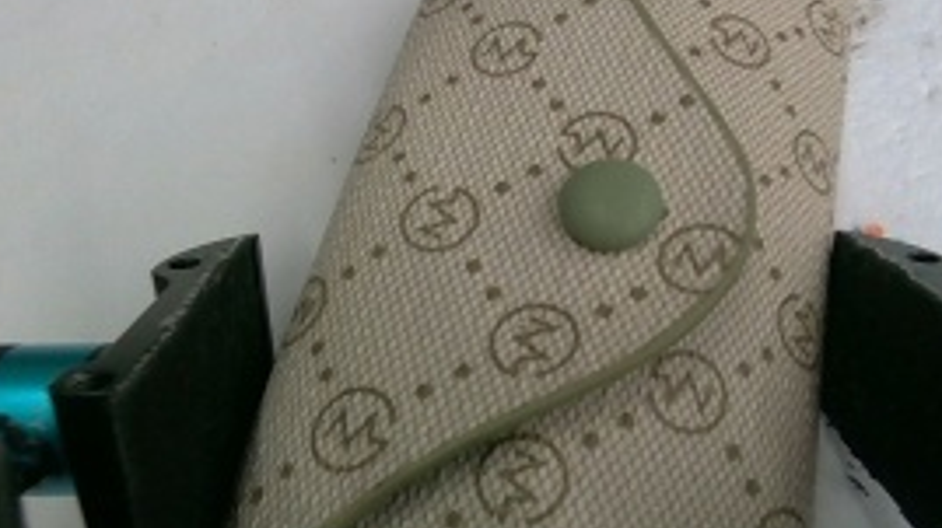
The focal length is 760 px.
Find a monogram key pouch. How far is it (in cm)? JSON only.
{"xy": [527, 487], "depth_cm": 7.2}
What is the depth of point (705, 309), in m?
0.075
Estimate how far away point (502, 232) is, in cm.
8.1
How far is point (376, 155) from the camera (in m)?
0.092
